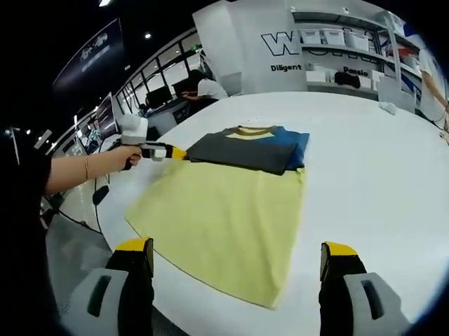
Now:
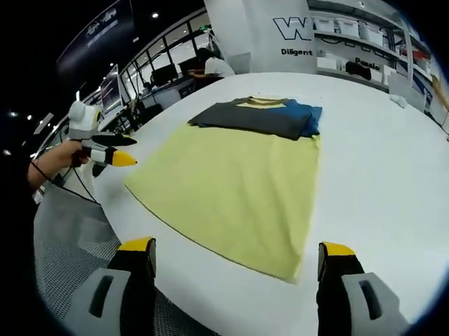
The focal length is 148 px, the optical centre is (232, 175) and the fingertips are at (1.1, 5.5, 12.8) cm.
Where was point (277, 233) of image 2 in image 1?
[260, 266]
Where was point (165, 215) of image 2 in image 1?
[161, 249]
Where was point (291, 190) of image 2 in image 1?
[274, 227]
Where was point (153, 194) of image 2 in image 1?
[150, 228]
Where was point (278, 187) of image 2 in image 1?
[262, 226]
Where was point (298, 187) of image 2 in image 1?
[280, 224]
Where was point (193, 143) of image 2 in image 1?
[186, 180]
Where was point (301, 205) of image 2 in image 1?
[282, 242]
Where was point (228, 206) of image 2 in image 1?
[216, 242]
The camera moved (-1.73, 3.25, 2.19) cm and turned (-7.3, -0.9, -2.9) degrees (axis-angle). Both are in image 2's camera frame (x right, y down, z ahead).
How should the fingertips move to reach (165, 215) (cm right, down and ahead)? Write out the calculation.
Match in image 1: (161, 249)
Lens distortion: too large to triangulate
Depth ≈ 19.4 cm
Right of the camera ≈ -9.8 cm
Down from the camera ≈ 5.8 cm
From the fingertips = (right, down, depth) - fingertips = (-9.8, 5.8, 19.4) - (1.1, 5.5, 12.8) = (-10.9, 0.3, 6.6) cm
Between the fingers? no
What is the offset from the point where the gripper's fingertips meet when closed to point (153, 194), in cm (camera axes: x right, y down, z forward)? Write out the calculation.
Match in image 1: (150, 228)
Lens distortion: too large to triangulate
Depth ≈ 23.2 cm
Right of the camera ≈ -13.9 cm
Down from the camera ≈ 3.3 cm
From the fingertips = (right, down, depth) - fingertips = (-13.9, 3.3, 23.2) - (1.1, 5.5, 12.8) = (-15.0, -2.2, 10.4) cm
Between the fingers? no
